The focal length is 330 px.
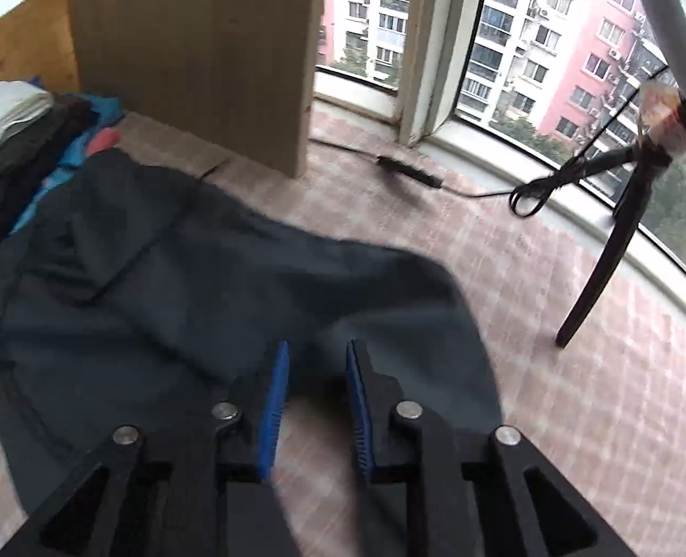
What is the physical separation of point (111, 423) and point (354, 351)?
7.44 inches

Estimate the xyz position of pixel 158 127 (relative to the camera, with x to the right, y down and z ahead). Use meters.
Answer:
(-0.256, -0.211, 0.378)

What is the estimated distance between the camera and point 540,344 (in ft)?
0.875

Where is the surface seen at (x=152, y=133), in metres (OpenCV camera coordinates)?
(-0.261, -0.199, 0.371)

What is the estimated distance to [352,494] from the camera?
0.197 metres

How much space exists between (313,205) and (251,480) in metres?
0.286

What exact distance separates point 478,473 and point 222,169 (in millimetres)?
366

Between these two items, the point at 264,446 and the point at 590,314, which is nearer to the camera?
the point at 264,446

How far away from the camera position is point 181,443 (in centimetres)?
6.4

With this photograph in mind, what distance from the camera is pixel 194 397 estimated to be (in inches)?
8.12

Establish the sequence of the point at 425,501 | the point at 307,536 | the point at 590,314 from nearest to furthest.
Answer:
1. the point at 425,501
2. the point at 307,536
3. the point at 590,314

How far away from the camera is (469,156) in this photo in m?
0.357

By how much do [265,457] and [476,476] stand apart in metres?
0.052

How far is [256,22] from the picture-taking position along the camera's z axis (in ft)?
0.706

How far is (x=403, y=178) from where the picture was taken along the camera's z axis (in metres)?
0.346

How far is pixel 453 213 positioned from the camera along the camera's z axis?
1.071 ft

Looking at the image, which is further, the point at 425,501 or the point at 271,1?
the point at 271,1
